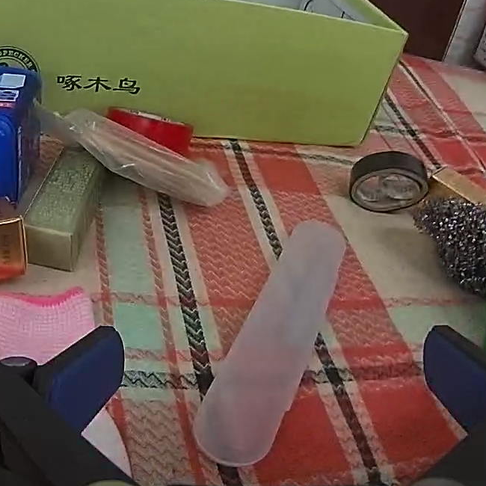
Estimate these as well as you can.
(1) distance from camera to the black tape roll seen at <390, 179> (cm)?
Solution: Approximately 30.8 centimeters.
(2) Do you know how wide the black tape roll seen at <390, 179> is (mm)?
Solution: Approximately 44 millimeters.
